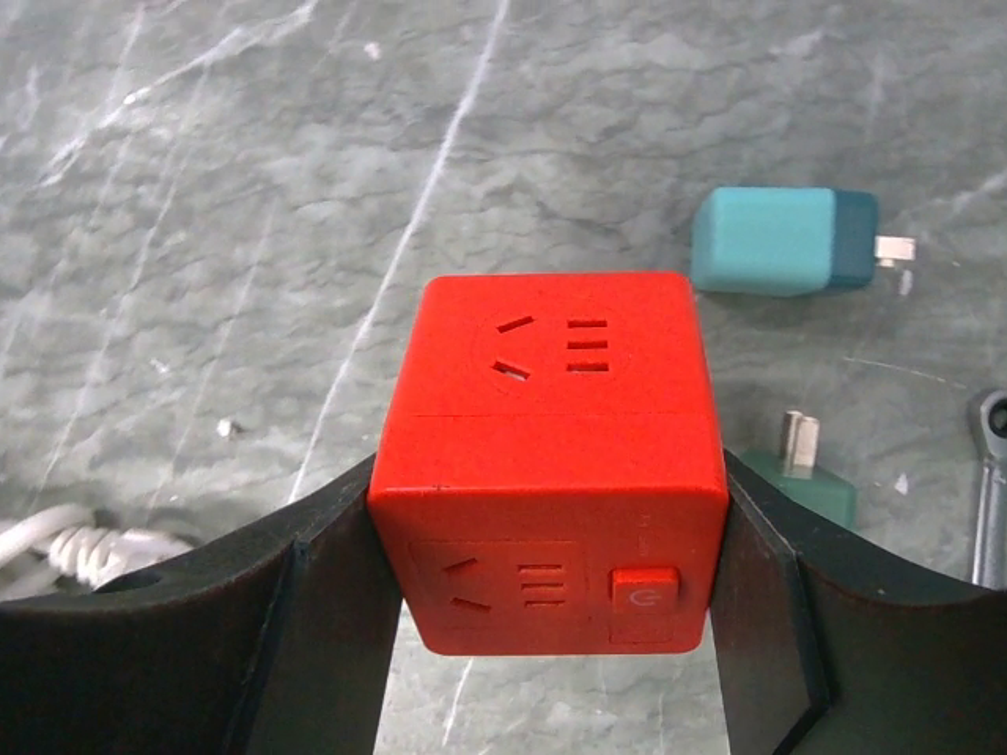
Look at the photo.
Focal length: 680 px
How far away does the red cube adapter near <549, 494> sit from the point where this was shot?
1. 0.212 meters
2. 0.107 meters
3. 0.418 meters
2
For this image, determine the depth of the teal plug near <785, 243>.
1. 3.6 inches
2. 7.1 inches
2
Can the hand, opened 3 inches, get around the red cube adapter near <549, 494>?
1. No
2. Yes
2
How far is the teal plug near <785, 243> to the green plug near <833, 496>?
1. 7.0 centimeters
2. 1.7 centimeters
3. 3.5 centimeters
1
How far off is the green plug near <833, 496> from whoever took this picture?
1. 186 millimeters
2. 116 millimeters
1
